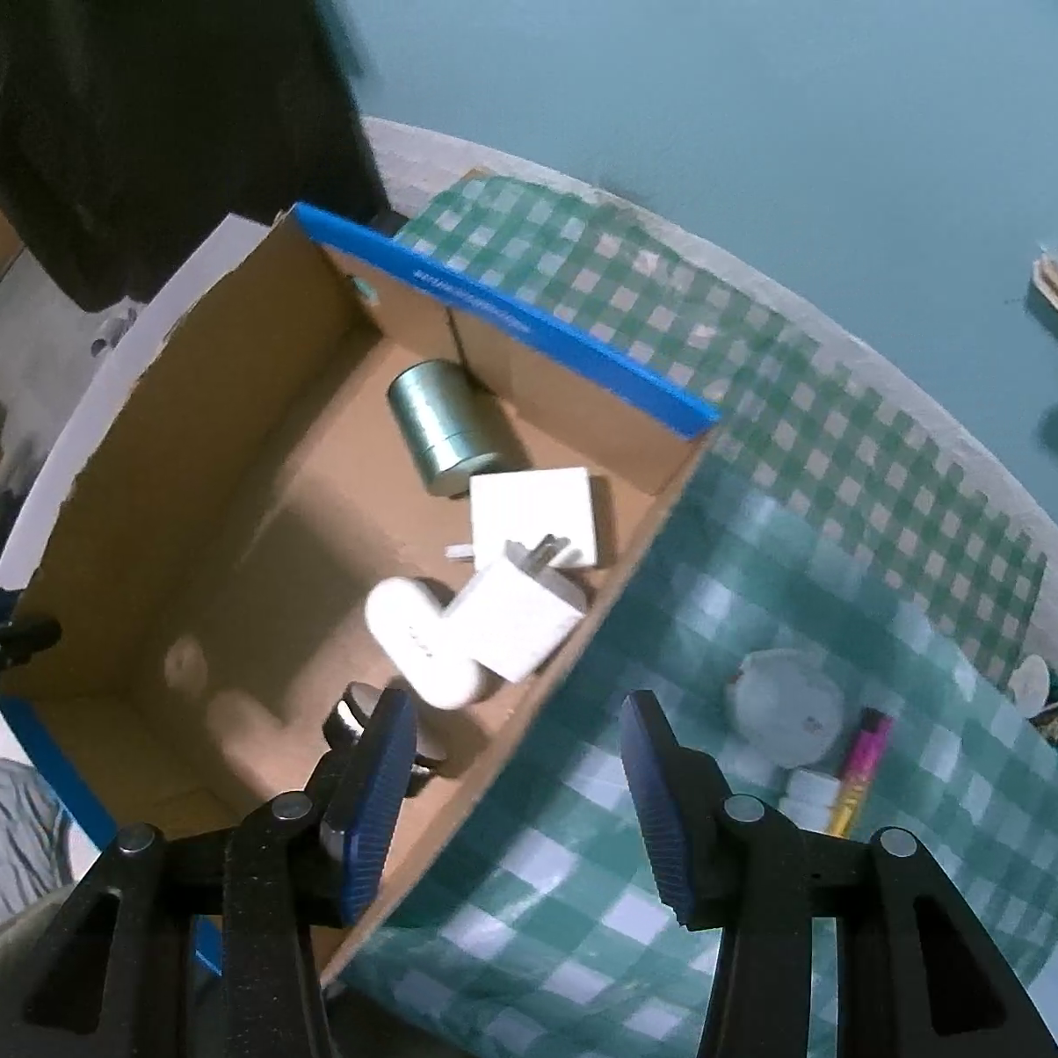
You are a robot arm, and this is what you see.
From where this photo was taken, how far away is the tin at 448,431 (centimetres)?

25.8cm

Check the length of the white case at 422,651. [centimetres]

7.3cm

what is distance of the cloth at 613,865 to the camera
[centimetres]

26.2cm

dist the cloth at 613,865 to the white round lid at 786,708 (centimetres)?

12.5cm

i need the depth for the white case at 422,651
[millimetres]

255mm

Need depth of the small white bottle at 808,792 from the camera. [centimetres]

23.7cm

